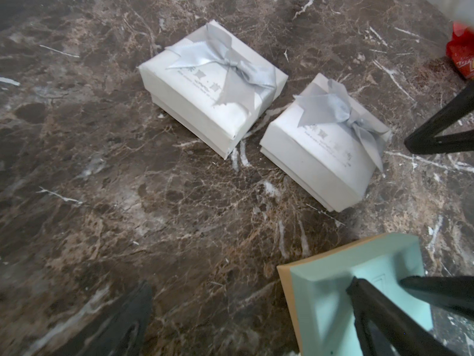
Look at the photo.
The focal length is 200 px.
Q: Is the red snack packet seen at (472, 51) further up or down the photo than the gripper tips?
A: up
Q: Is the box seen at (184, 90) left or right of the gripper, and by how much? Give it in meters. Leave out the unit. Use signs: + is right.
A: -0.041
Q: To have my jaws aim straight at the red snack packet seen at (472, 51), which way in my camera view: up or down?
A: up
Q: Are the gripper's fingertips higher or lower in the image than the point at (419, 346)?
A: higher
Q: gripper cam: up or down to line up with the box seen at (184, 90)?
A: up
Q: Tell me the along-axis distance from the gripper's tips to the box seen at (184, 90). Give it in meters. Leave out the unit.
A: 0.070
